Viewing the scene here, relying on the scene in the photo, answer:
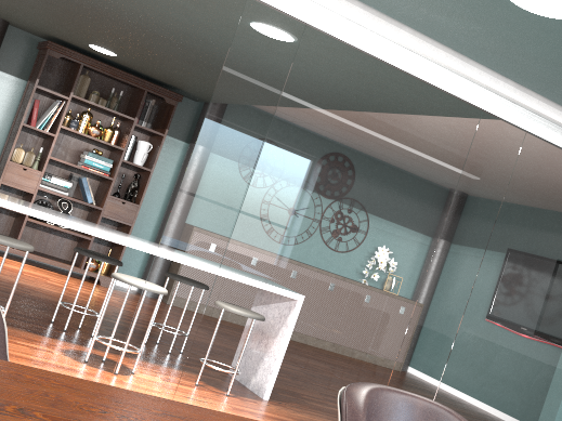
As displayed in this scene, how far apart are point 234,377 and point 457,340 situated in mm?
1143

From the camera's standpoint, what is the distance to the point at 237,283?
4.05 m

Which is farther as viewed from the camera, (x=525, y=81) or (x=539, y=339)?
(x=539, y=339)

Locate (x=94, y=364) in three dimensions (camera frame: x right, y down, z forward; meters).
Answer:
(-1.02, 0.85, 5.39)

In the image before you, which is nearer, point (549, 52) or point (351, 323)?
point (549, 52)

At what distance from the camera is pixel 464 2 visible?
3492 mm

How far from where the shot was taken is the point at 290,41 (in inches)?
159

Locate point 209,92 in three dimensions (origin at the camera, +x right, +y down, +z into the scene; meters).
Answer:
(-0.64, -1.07, 8.85)

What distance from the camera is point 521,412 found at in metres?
4.77

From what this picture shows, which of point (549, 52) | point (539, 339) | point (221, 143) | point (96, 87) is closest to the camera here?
point (549, 52)

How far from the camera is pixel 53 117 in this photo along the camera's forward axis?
9054 mm

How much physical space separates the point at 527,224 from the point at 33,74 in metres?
5.88

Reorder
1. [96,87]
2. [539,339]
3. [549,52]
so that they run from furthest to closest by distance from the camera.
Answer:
[96,87]
[539,339]
[549,52]

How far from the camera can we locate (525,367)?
187 inches

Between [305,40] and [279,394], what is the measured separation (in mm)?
1528

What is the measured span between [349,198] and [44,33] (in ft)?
17.8

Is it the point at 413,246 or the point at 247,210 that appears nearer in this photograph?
the point at 247,210

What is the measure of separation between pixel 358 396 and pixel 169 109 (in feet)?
25.4

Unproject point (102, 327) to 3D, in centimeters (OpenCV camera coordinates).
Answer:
(-124, 82, 680)

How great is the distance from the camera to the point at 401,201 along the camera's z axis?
14.2 ft

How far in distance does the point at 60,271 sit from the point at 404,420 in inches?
302

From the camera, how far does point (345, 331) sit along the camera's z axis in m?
4.30

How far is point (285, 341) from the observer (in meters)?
4.18
